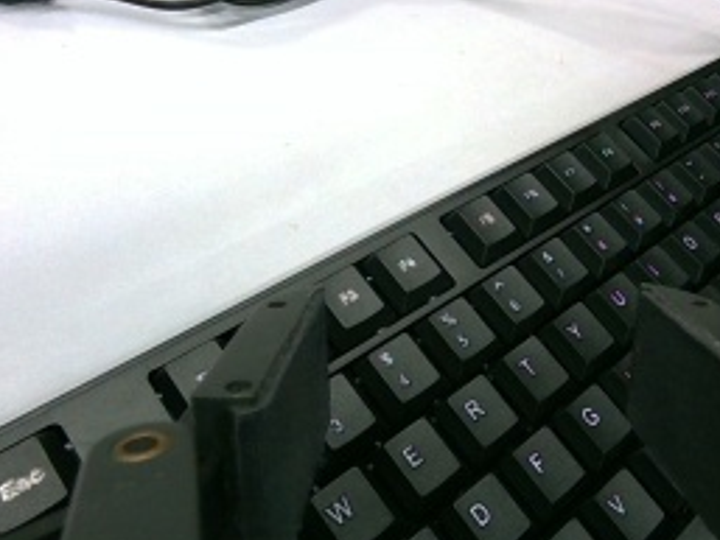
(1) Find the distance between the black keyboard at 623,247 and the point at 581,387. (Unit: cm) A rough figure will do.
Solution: Roughly 5 cm.
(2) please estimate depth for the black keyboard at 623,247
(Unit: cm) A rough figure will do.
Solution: Close to 17 cm.
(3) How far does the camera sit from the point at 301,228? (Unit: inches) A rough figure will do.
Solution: The camera is 7 in from the point at 301,228.
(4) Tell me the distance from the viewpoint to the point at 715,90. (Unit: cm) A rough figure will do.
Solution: Its depth is about 22 cm.
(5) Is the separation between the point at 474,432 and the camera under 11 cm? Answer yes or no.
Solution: no
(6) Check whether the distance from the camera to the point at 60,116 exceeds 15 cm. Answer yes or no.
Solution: yes
